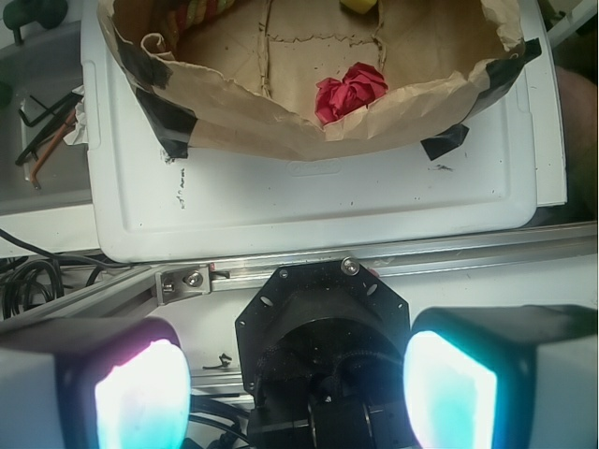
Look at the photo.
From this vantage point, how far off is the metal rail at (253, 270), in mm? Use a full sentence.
The metal rail at (253, 270) has a depth from the camera of 296 millimeters.
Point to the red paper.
(348, 92)
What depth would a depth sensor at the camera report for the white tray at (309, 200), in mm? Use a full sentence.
The camera is separated from the white tray at (309, 200) by 283 millimeters.
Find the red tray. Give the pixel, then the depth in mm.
I can't spot any red tray.
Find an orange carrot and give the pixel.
I don't see any orange carrot in this image.
